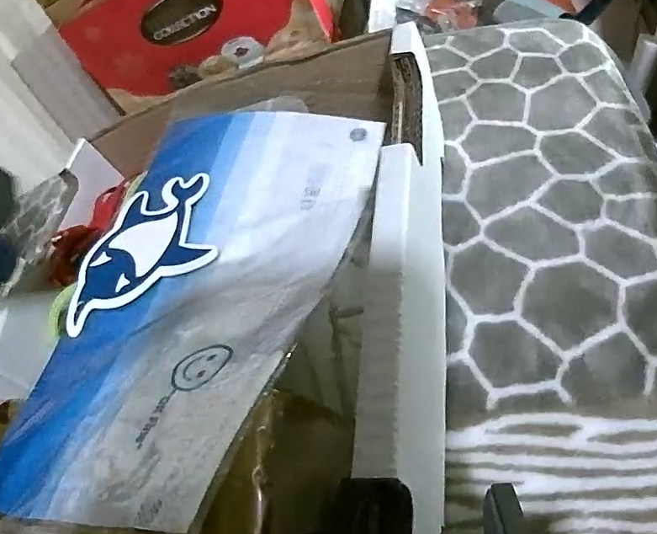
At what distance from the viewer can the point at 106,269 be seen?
0.17 m

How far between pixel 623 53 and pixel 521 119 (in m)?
0.38

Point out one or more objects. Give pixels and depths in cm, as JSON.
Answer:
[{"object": "white-edged brown cardboard box", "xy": [405, 271], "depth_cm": 11.8}, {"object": "blue-and-white whale-printed pouch", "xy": [184, 323], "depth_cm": 14.0}]

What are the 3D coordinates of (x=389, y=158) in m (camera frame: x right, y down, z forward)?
(0.016, -0.030, 0.139)

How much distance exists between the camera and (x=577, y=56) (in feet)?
0.78

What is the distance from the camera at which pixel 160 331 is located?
0.14 meters

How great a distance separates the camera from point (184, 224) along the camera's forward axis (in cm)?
17.1

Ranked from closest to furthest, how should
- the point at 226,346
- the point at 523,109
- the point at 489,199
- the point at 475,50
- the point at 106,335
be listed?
1. the point at 226,346
2. the point at 106,335
3. the point at 489,199
4. the point at 523,109
5. the point at 475,50

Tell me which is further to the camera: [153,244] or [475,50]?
[475,50]

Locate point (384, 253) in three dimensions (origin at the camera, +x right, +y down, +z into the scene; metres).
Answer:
(0.013, -0.003, 0.121)

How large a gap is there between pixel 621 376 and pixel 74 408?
16.4cm

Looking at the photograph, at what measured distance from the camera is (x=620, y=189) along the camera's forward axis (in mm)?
180

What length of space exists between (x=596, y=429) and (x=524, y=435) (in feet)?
0.07

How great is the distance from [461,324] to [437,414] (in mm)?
49

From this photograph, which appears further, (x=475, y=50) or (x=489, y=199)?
(x=475, y=50)

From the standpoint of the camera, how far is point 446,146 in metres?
0.23

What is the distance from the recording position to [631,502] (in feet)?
0.38

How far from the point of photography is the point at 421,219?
0.14 meters
